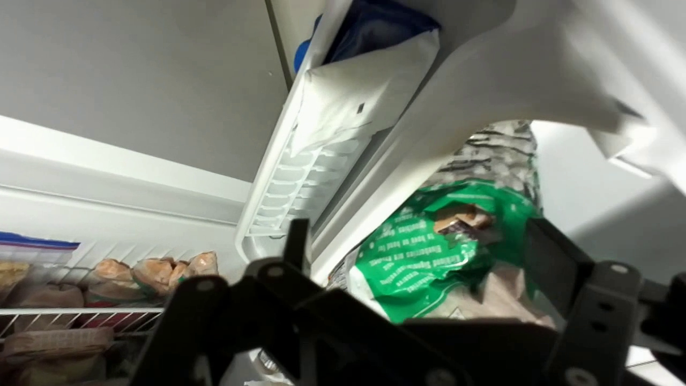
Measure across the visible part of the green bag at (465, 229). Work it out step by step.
Real span ≈ 12.1 cm
Opposite edges: (365, 280), (527, 198)
Apparent span = √((527 - 365)² + (280 - 198)²) = 182 px
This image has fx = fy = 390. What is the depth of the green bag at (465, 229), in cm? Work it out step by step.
Distance from the camera = focal length × real span / apparent span = 390 × 12.1 / 182 = 25.9 cm
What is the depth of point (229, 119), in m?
0.807
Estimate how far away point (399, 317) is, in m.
0.255
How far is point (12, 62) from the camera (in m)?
0.535
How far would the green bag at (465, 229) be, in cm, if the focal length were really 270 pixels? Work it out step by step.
Distance from the camera = focal length × real span / apparent span = 270 × 12.1 / 182 = 18.0 cm
